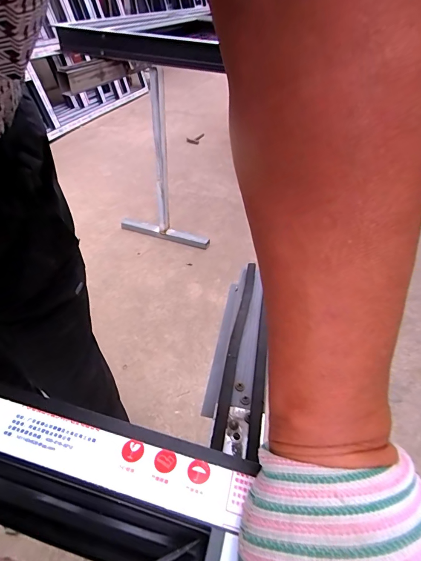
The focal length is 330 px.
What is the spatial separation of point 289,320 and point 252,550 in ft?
0.327

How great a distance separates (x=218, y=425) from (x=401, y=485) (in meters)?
0.156

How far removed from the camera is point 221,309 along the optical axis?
136.7cm

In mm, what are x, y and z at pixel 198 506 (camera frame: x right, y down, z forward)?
(-7, 121, 176)

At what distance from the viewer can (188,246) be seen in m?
1.600

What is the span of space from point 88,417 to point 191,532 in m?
0.090

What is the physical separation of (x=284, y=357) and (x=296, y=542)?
72mm

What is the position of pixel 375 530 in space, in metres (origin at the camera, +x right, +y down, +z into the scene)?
(0.065, 0.099, 0.130)

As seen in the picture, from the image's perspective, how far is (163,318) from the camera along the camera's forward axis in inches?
51.66

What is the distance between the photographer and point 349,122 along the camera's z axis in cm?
11.6

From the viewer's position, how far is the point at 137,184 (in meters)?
2.081

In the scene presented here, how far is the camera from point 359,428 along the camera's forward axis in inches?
5.76

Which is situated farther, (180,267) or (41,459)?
(180,267)

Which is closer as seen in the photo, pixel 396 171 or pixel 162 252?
pixel 396 171

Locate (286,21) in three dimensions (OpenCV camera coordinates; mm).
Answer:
(27, -94, 118)

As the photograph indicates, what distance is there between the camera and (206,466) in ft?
0.624

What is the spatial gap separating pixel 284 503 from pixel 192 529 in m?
0.071

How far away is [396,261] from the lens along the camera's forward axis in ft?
0.449

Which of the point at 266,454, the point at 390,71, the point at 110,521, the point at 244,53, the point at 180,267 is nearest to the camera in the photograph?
the point at 390,71

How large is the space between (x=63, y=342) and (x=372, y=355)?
47.7 cm

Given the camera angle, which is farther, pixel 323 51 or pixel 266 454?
pixel 266 454

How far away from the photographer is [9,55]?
16.6cm

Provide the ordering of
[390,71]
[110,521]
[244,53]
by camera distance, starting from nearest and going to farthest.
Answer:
1. [390,71]
2. [244,53]
3. [110,521]
